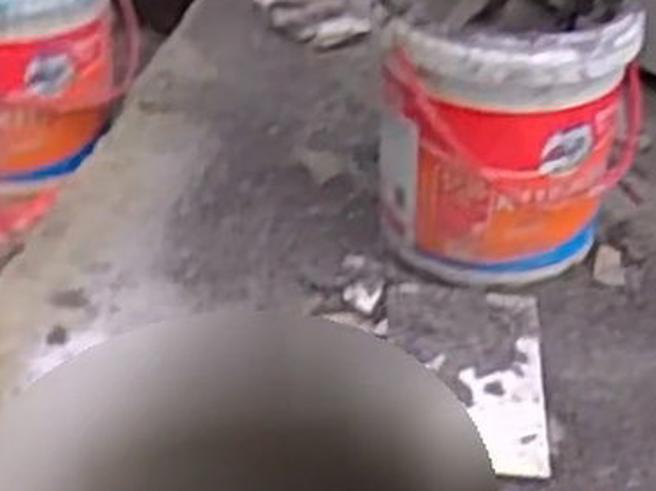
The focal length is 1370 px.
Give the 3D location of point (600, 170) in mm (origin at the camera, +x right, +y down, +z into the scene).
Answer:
(347, -96, 1727)

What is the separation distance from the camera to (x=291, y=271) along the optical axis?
1714 mm

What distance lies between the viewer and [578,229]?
1741mm

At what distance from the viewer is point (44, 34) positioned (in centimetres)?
194.5

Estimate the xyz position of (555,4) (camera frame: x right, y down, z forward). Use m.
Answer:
(0.296, -0.314, 1.773)

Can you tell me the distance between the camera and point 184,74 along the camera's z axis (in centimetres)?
210.5

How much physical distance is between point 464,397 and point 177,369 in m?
0.327

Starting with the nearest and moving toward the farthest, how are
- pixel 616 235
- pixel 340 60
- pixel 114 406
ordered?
pixel 114 406
pixel 616 235
pixel 340 60

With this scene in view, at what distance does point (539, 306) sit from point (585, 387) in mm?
153

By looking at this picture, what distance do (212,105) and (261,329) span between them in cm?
50.4

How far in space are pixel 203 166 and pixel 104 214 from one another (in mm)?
149

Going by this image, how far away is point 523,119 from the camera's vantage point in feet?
5.109

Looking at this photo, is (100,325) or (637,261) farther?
(637,261)

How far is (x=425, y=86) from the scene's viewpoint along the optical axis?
1547 millimetres

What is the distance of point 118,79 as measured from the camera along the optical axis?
2078 millimetres

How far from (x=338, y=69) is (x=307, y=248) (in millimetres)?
554

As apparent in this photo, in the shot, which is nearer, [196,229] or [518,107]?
[518,107]

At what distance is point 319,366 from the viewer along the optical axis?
1602 millimetres

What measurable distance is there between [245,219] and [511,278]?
0.358m

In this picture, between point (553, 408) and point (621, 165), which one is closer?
point (553, 408)

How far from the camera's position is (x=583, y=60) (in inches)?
60.92

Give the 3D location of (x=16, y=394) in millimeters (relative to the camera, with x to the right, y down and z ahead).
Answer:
(-334, 160, 1501)

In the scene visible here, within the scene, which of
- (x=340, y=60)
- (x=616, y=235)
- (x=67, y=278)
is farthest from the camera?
(x=340, y=60)
